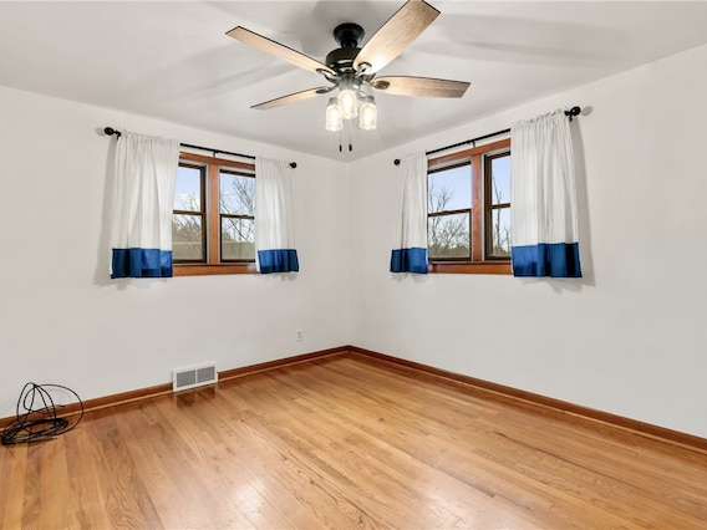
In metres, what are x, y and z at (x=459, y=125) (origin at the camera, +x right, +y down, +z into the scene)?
(1.04, -1.37, 3.70)

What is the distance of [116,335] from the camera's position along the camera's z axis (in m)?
3.29

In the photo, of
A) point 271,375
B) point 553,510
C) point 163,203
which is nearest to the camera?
point 553,510

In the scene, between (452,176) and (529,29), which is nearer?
(529,29)

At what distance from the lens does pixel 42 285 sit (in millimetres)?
2971

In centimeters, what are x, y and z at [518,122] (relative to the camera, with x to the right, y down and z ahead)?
(138, -120, 318)

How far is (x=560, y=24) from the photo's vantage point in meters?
2.13

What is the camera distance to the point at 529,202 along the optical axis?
3080mm

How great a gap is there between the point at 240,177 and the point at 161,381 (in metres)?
2.19

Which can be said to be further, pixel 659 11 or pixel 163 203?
pixel 163 203

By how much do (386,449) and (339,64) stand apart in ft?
7.70

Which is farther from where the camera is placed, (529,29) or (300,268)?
(300,268)

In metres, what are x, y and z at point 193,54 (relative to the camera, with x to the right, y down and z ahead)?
(-1.00, -1.33, 2.40)

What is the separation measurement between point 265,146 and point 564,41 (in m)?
2.98

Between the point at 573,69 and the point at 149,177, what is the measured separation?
344cm

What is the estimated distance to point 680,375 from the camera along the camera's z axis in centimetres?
248

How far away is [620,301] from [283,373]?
3.15 m

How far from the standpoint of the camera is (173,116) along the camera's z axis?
3.41 metres

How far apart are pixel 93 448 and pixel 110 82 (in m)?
2.53

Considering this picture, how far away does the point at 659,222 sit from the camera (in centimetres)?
255

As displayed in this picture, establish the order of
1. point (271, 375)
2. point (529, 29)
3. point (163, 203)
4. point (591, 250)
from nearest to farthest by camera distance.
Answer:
point (529, 29), point (591, 250), point (163, 203), point (271, 375)

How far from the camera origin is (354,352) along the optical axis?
495 centimetres

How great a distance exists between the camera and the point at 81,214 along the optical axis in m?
3.14
